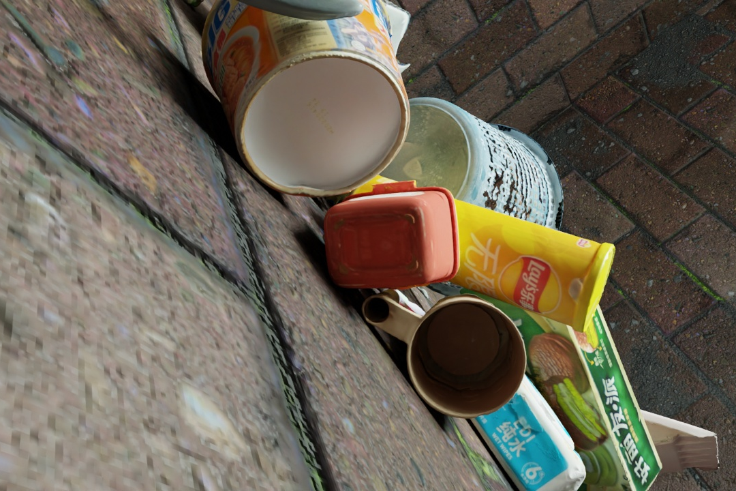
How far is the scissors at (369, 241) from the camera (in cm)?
62.6
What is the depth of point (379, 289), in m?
0.551
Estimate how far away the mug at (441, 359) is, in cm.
49.1
